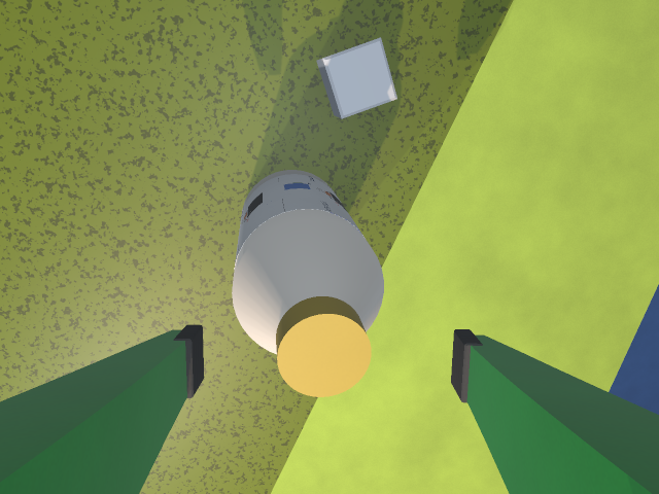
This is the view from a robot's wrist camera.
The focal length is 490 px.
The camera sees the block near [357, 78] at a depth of 255 millimeters.
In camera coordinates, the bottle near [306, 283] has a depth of 170 millimeters.
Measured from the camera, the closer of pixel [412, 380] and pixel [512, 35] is pixel [512, 35].
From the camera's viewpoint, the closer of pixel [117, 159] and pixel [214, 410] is pixel [117, 159].
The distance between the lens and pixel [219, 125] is 283 millimeters.
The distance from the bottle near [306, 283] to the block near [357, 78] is 133 millimeters.
